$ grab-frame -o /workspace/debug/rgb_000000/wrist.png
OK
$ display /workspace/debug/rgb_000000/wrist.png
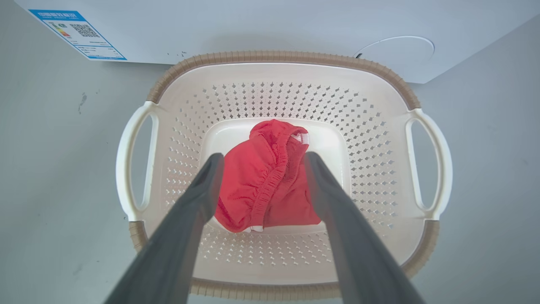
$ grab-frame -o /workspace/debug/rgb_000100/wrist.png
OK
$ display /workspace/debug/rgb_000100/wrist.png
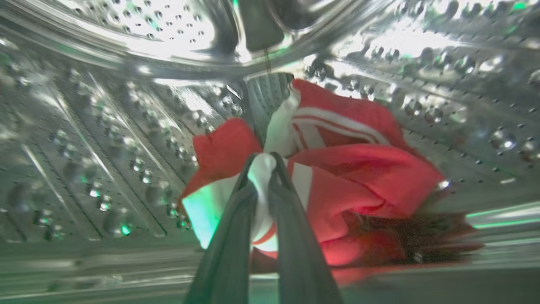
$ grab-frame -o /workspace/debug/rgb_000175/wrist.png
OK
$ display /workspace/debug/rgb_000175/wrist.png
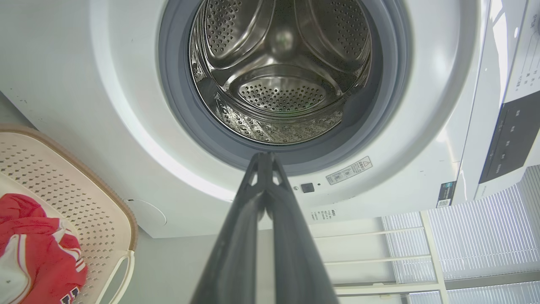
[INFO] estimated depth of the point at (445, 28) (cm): 22.9
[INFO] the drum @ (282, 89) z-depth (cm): 69.1
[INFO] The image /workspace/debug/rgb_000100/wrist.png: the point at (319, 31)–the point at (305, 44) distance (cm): 2.3
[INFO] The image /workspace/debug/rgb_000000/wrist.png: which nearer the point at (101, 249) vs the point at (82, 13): point at (82, 13)
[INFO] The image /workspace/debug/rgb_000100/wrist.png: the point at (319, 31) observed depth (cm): 27.0
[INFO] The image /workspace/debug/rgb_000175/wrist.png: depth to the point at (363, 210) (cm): 39.9
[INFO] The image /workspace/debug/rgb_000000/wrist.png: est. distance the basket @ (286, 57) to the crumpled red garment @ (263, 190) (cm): 16.2
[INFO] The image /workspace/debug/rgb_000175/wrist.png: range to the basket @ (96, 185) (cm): 35.6
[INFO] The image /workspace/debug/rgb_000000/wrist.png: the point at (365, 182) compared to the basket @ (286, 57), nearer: basket @ (286, 57)
